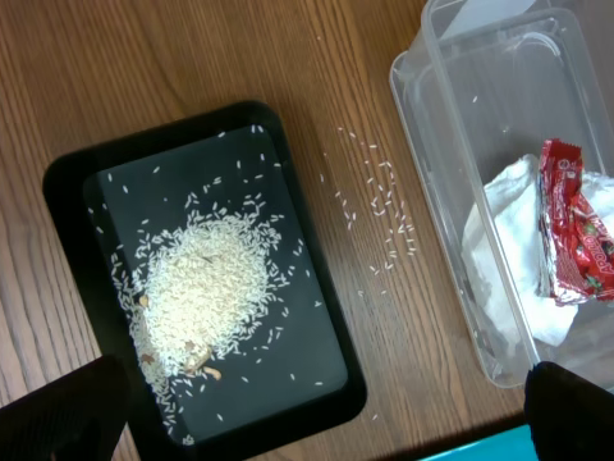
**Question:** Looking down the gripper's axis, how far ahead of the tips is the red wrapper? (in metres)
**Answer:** About 0.215 metres.

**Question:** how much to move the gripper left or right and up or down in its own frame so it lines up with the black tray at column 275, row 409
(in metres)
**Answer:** It's 0.049 metres left and 0.231 metres down in the gripper's frame.

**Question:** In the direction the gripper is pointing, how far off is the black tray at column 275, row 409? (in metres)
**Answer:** Looks like 0.191 metres.

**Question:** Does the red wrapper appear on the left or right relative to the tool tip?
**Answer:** Easy: right.

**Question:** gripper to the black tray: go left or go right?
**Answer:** The black tray? left.

